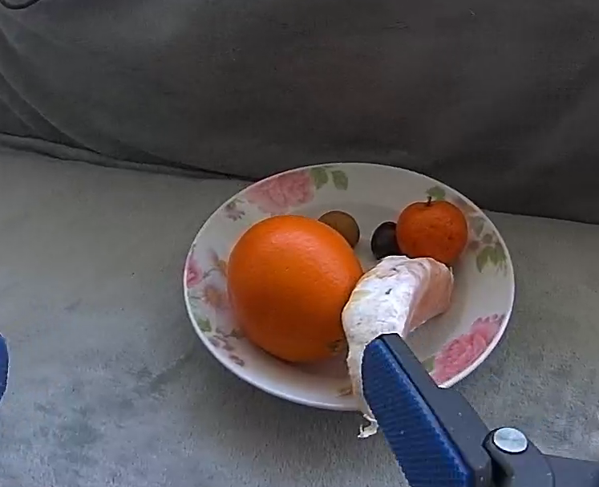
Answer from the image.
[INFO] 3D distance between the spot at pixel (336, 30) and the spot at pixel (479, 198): 15.2 cm.
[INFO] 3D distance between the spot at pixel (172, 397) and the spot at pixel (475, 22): 26.4 cm.
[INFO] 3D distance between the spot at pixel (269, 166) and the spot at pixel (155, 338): 15.7 cm.
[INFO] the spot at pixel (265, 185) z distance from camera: 31.3 cm.
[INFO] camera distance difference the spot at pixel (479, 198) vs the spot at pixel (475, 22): 8.0 cm.
